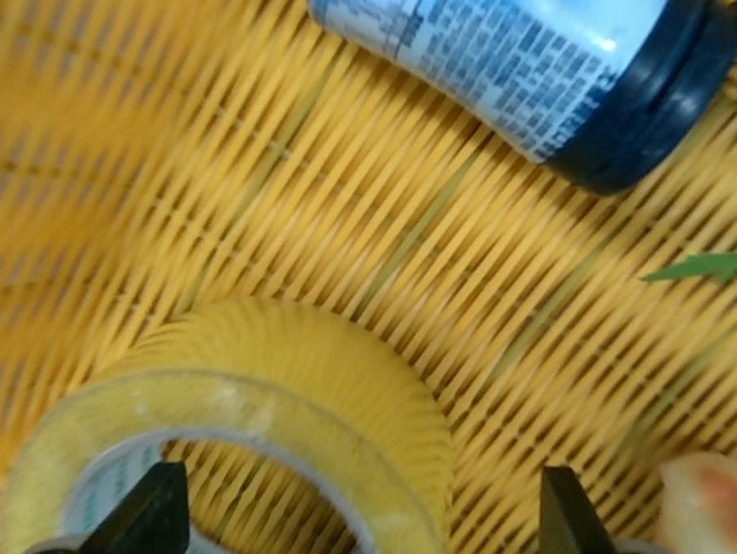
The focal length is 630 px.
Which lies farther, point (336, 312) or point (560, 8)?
point (336, 312)

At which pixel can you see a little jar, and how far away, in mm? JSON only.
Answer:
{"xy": [528, 34], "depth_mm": 113}

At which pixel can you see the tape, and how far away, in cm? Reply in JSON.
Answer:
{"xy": [237, 473], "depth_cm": 20.8}

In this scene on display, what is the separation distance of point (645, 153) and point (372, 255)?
0.083 meters

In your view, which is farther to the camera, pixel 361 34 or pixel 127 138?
pixel 127 138

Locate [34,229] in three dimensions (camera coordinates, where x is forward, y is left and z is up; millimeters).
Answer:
(170, 87, 12)

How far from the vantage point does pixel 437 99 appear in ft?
0.544

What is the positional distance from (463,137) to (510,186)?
18 millimetres

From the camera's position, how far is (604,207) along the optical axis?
0.542ft

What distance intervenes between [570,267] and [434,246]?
0.039 m

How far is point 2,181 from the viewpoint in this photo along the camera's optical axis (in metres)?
0.153

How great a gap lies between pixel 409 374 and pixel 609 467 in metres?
0.068

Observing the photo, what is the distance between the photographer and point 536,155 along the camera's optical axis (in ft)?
0.431

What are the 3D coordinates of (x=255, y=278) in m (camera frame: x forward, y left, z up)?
(0.187, 0.033, 0.000)

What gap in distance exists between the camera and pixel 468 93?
12.8 centimetres

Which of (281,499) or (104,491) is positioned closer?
(104,491)

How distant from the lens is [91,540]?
0.400 ft

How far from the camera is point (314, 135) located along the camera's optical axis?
173mm

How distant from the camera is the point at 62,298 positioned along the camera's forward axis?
19.5 cm
